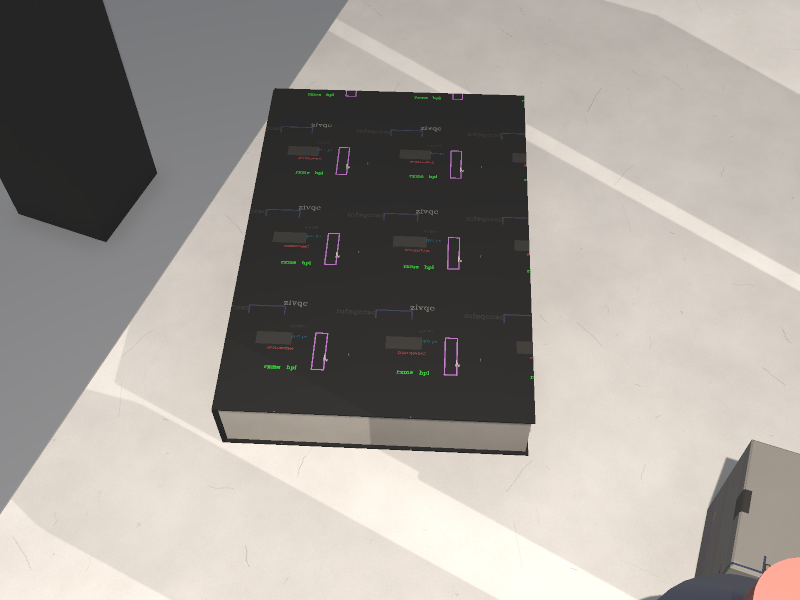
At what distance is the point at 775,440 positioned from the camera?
49.4 centimetres

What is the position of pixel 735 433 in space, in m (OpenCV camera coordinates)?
(0.177, 0.070, 0.497)

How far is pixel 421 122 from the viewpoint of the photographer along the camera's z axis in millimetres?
585

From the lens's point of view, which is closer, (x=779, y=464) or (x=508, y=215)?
(x=779, y=464)

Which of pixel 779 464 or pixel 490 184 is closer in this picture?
pixel 779 464

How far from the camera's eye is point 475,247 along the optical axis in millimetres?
526

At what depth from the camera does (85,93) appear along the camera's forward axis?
139.0 cm

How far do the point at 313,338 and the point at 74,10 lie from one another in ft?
3.304

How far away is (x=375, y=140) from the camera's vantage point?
57.6cm

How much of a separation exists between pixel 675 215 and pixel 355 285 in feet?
0.701

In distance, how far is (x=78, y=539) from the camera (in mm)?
466

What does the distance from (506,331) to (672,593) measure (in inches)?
8.32

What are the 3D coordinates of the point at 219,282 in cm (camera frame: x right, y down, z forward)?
(-10.7, -1.0, 55.8)

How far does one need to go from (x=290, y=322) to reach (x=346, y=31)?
0.286 metres

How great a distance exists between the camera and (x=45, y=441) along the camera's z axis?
135.5 centimetres

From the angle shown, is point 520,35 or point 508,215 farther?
point 520,35

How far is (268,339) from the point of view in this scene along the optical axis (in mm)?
492

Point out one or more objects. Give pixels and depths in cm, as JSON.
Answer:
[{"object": "book", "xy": [384, 277], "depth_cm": 51.5}]
